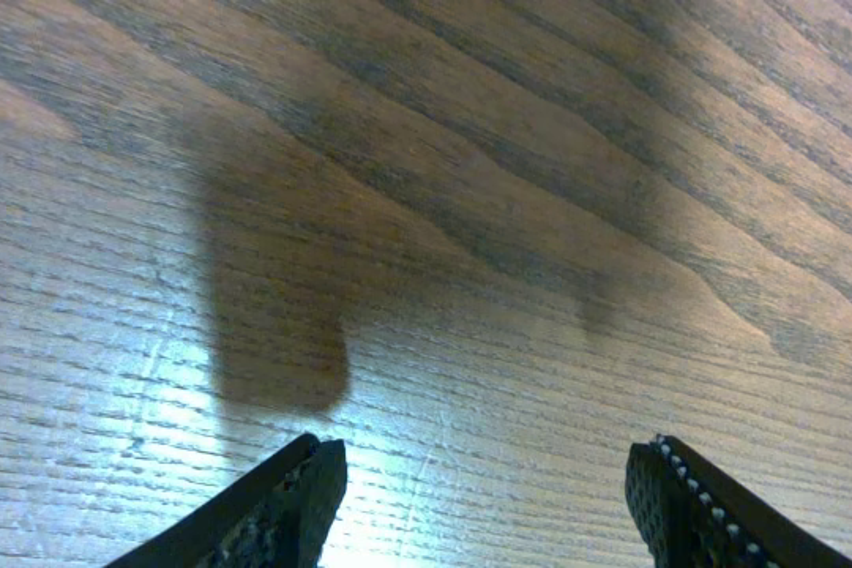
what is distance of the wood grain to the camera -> In camera coordinates, the wood grain has a depth of 108 millimetres.
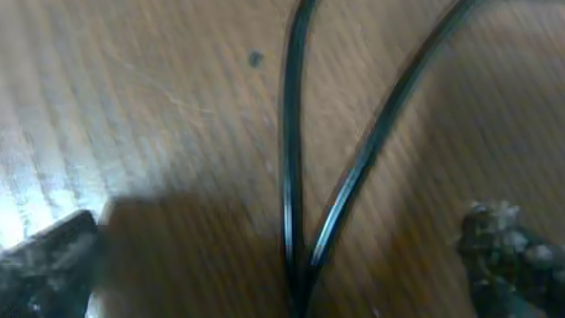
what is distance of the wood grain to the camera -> In camera coordinates, the wood grain has a depth of 110 millimetres.
